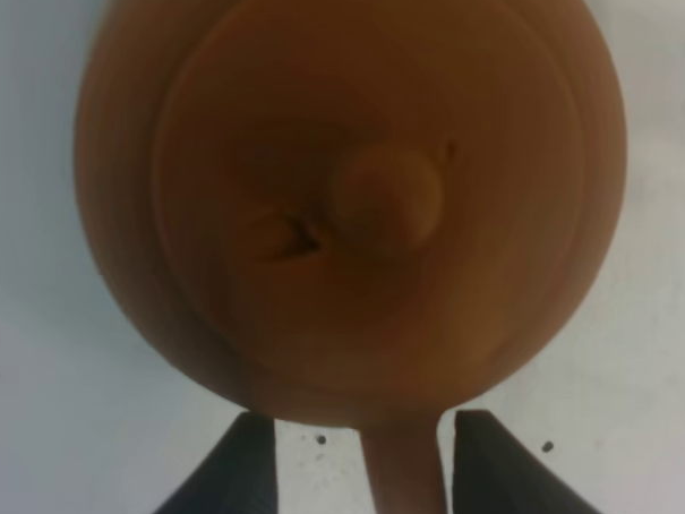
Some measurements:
Prompt: What depth does the camera see pixel (618, 95) at? Roughly is fine. Answer in a sentence.
Response: It's about 15cm away.

Prompt: What's the distance from my viewpoint to pixel (33, 112)? Roughly is fine. Tell me briefly.
Response: Roughly 15cm from the viewpoint.

Prompt: how far away is pixel (11, 280) from the camera in this shot
Roughly is fine. Tell me briefly.
Response: 16cm from the camera.

Prompt: Looking at this photo, what's the depth of pixel (51, 236)? Roughly is fine. Answer in a sentence.
Response: It's about 15cm away.

